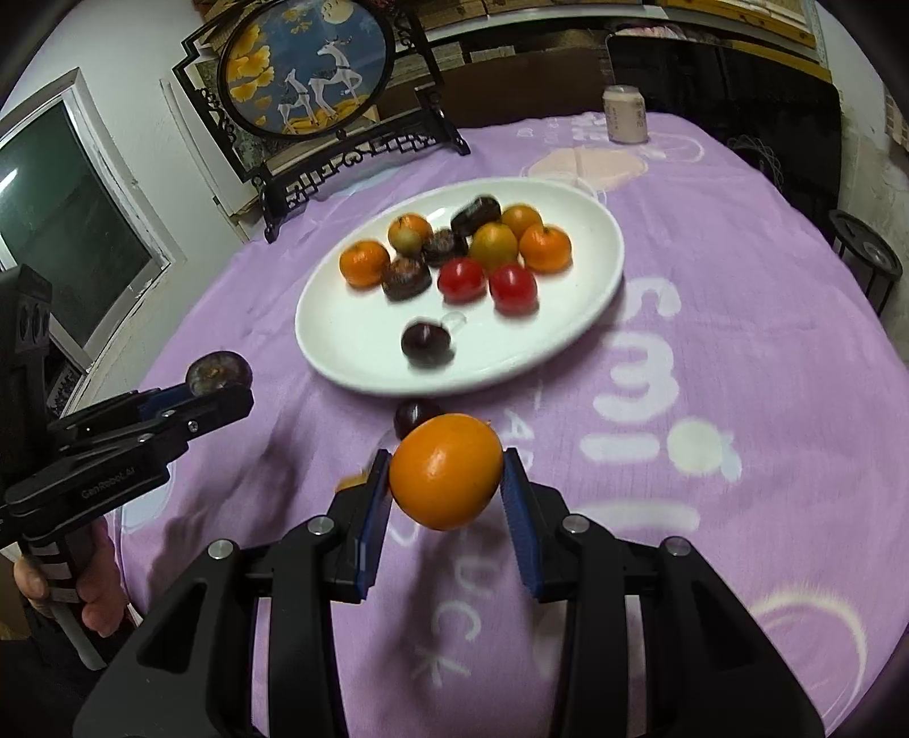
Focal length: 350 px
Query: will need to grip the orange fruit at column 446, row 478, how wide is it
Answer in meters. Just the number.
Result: 0.038
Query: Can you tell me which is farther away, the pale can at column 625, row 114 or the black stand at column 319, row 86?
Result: black stand
